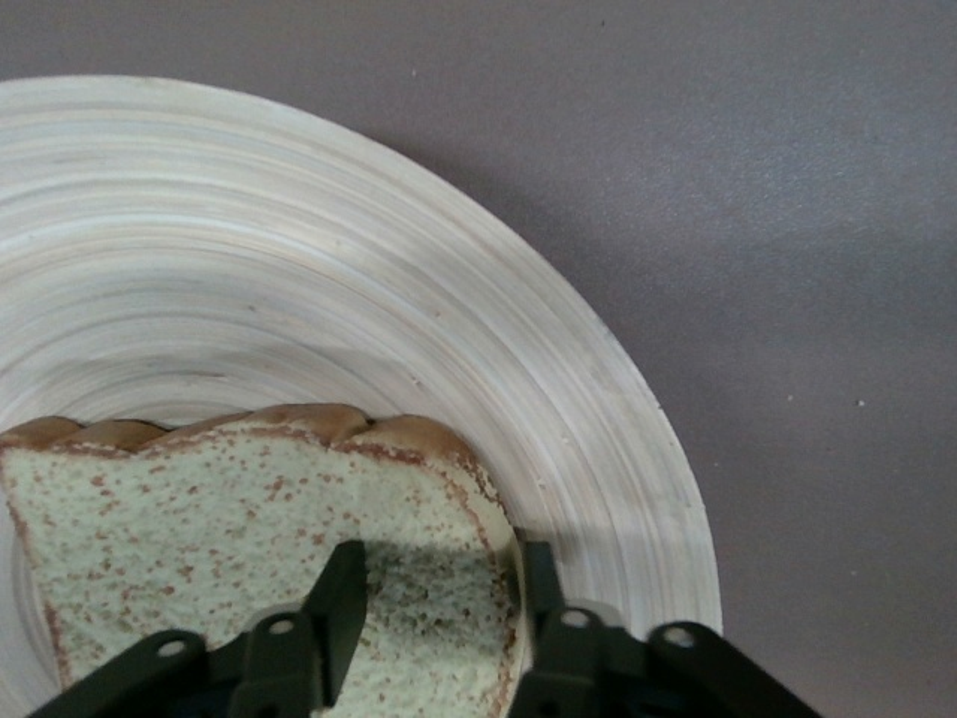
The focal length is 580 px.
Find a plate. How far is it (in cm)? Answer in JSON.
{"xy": [217, 253], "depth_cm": 14.3}
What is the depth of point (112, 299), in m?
0.150
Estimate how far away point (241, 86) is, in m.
0.165
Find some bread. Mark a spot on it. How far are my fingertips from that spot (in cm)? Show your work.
Where the fingertips would meet: pixel (444, 572), depth: about 16.4 cm
Bread: pixel (195, 527), depth: about 15.2 cm
Forward = object depth - fingertip depth = 15.2 - 16.4 = -1.2 cm
Right of the fingertips: about -6.5 cm
Down from the fingertips: about -1.6 cm
Total distance = sqrt(forward^2 + right^2 + down^2) = sqrt((-1.2)^2 + (-6.5)^2 + (-1.6)^2) = 6.8 cm
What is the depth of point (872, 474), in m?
0.177
